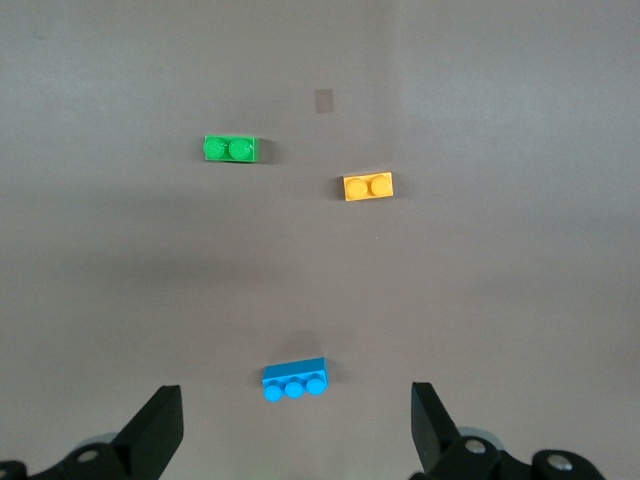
Suppose the photo fades out column by column, beginning on the left. Is the green brick at [221, 149] gone before the middle of the picture?
(1) yes
(2) no
1
If the small orange-yellow two-stud plastic brick at [376, 185] shifted slightly right in the frame, would the horizontal distance between the small orange-yellow two-stud plastic brick at [376, 185] and the green brick at [221, 149] shrink?
(1) no
(2) yes
1
